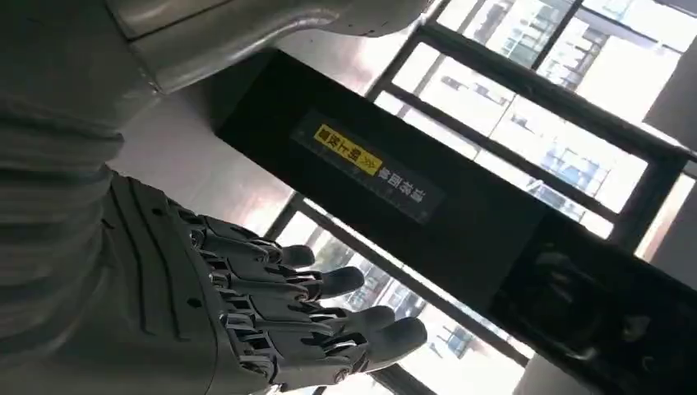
Camera-to-spot at pixel 348,123 range? No need to be exact. Spell it out.
Forty-five centimetres.
What's the depth of the spot at pixel 509,197 in this frame? No need to be exact. Spell it out.
Forty-one centimetres.
Please estimate how far the spot at pixel 348,123 lies from the spot at pixel 544,239. No need to be exact. Spell it out.
Twenty-six centimetres.
Compute the depth of the spot at pixel 544,239 in camera coordinates. No need to be exact. Spell it out.
Thirty-nine centimetres.
Range to the spot at pixel 408,158? No need to be exact. Spell it out.
Forty-three centimetres.
